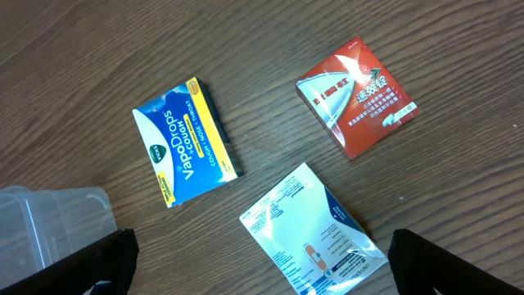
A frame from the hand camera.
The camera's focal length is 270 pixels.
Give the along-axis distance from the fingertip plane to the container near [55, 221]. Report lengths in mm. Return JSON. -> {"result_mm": 101}
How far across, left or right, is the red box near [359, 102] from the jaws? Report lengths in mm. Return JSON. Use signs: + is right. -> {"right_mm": 87}
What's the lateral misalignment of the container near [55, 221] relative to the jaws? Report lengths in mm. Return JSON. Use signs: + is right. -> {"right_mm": -172}
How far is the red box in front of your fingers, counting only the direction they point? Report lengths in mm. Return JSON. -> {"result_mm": 158}
